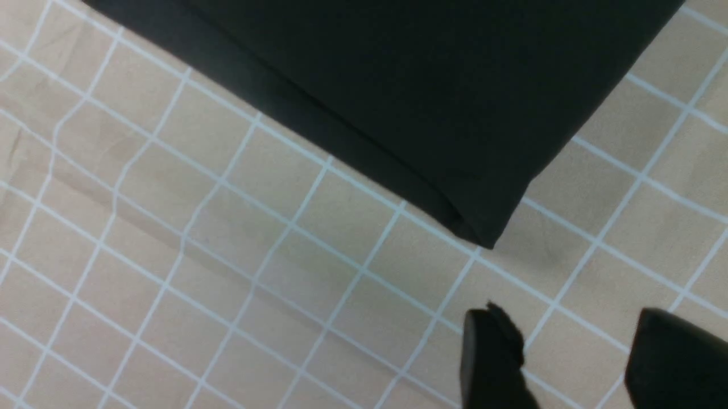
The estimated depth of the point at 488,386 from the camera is 8.5 centimetres.
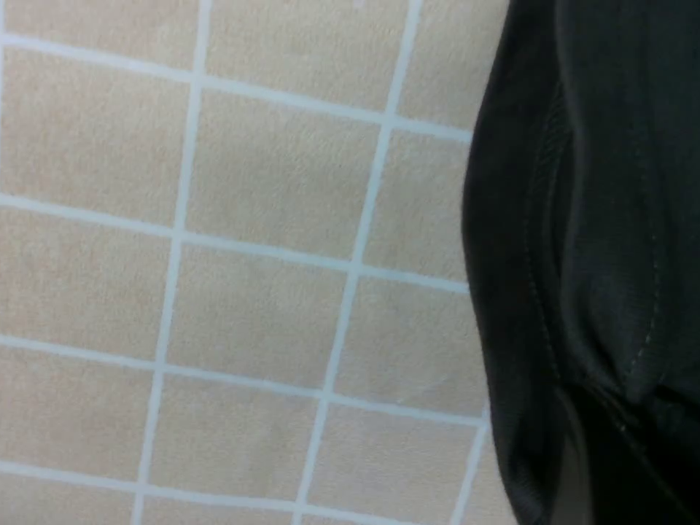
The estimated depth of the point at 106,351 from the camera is 18.8 centimetres.
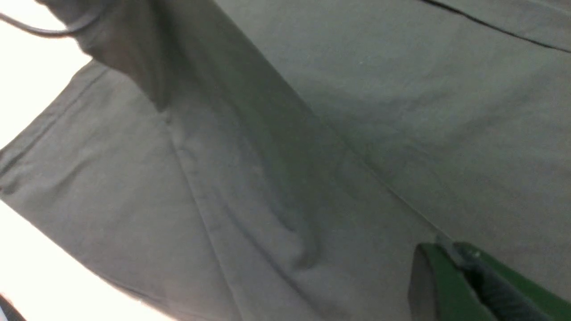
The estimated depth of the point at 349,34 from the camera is 44.6 centimetres.
